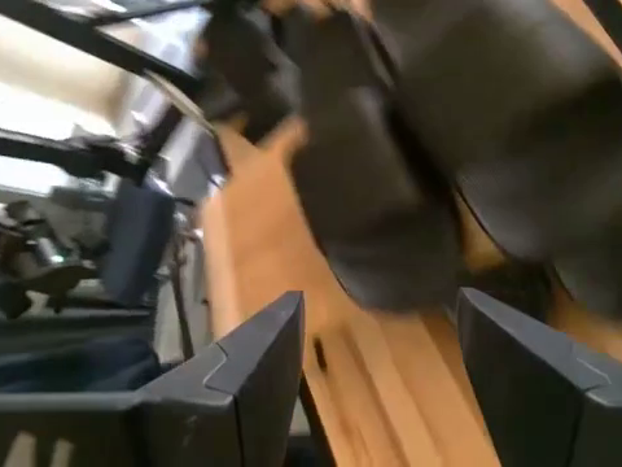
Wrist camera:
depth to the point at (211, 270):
0.449 m
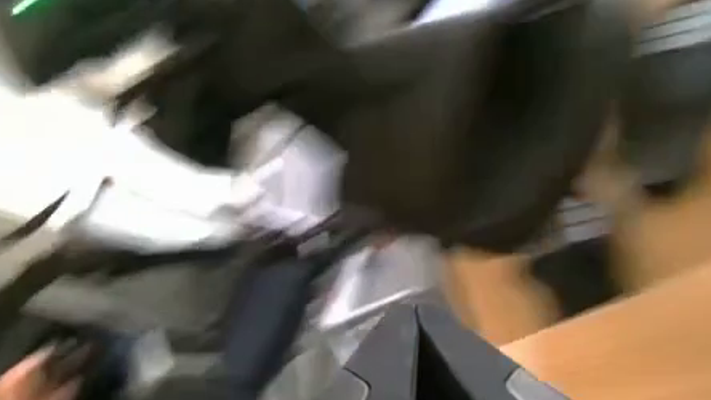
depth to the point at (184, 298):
1.899 m
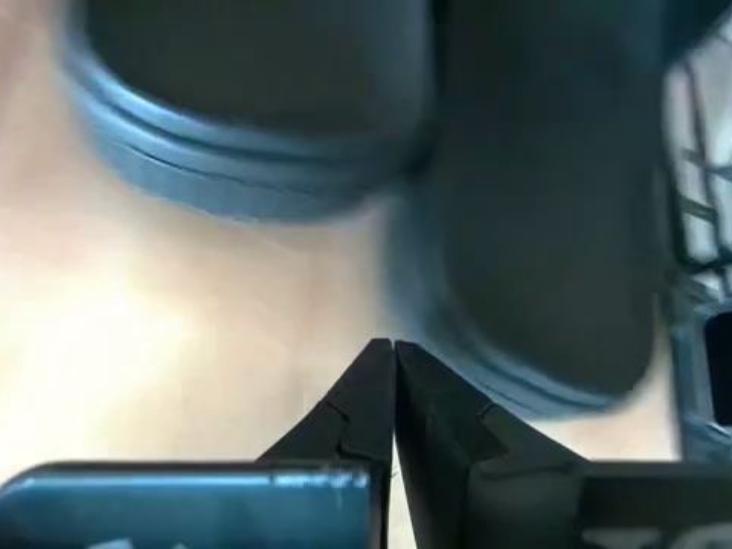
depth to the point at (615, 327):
0.132 m
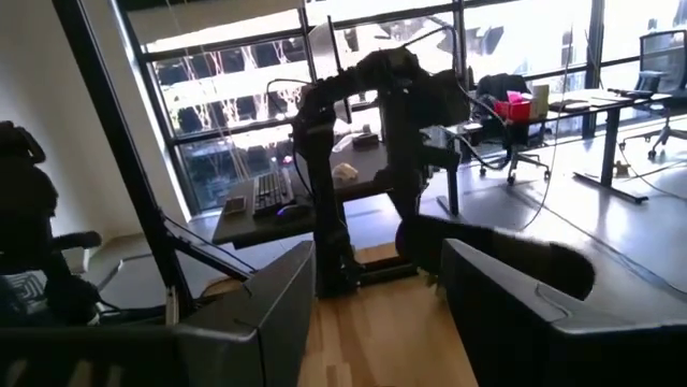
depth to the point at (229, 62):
3.506 m
